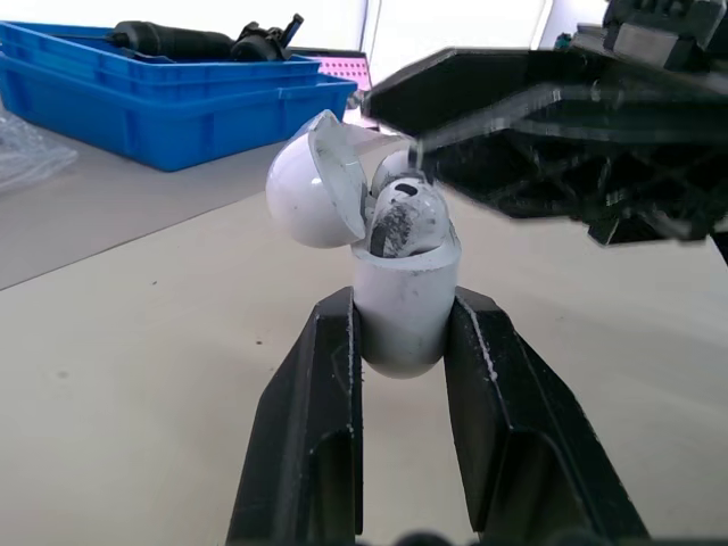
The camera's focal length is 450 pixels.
Q1. how far is the point at column 82, row 367 from the small white glossy earbud case located at column 405, row 308 in real life
[A] 293 mm
[B] 163 mm
A1. [B]

Q2. depth check: the point at column 451, row 364 vs the point at column 193, row 287, which is farther
[A] the point at column 193, row 287
[B] the point at column 451, row 364
A2. [A]

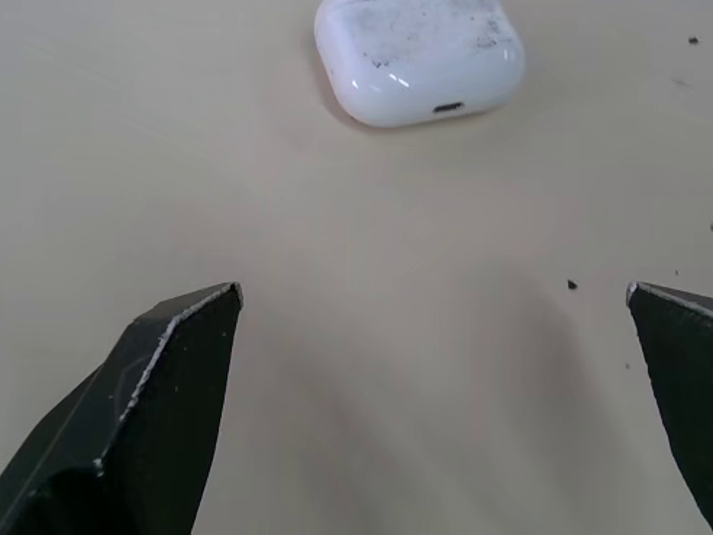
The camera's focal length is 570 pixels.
Q3. how far is the earbud case located at column 419, row 47 from the point at column 200, row 470 in real life
[A] 104 mm
[B] 53 mm
A3. [A]

Q4. depth check: the point at column 677, row 444 vs the point at column 474, row 357, which is farther
[A] the point at column 474, row 357
[B] the point at column 677, row 444
A4. [A]

